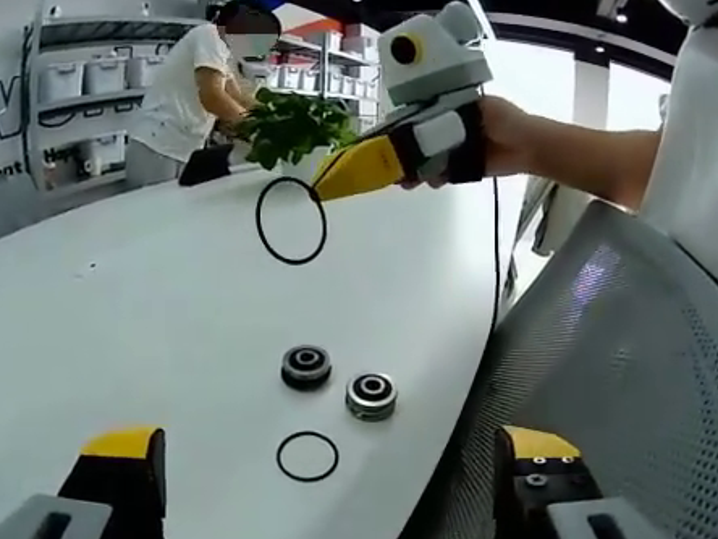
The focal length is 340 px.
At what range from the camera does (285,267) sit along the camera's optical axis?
0.492 meters

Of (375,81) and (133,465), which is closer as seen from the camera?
(133,465)

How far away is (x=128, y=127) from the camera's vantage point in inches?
86.12

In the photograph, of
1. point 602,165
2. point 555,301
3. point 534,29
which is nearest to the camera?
point 602,165

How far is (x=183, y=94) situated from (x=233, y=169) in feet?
1.256

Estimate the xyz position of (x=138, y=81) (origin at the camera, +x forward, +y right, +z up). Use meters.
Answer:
(1.671, -1.443, 1.264)

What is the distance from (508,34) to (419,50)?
5.803 meters

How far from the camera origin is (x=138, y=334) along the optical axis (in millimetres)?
324

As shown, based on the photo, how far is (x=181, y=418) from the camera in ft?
0.767

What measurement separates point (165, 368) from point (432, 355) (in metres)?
0.265

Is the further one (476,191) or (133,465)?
(476,191)

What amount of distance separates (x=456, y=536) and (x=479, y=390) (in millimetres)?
164

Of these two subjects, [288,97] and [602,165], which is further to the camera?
[288,97]

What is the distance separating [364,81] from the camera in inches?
166.60

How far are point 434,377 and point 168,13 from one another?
3.539m

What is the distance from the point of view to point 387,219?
0.728 m

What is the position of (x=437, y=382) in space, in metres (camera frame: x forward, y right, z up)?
(0.295, 0.072, -0.103)

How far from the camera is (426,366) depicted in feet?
1.029

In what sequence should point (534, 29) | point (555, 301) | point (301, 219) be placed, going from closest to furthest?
point (555, 301), point (301, 219), point (534, 29)

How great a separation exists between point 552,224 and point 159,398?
101.9 cm

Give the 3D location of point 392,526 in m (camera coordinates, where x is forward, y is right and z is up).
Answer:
(0.171, 0.023, -0.161)

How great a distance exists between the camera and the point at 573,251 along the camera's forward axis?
300 millimetres

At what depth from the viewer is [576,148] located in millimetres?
245
